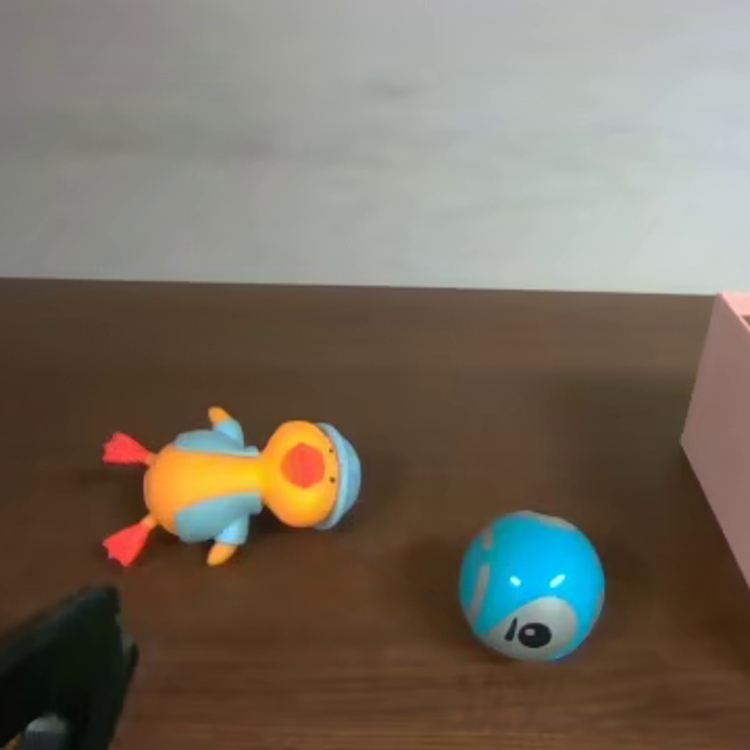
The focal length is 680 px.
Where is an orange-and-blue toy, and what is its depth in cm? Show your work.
Position in the image: (213, 478)
Endpoints: (144, 487), (359, 487)
Size in the image = 359 - 144 = 215 px
Physical size ≈ 10.0 cm
Distance = focal length * physical size / size in the image = 680 * 10.0 / 215 = 31.6 cm
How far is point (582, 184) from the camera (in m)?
0.579
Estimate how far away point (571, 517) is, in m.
0.362
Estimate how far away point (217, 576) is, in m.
0.320
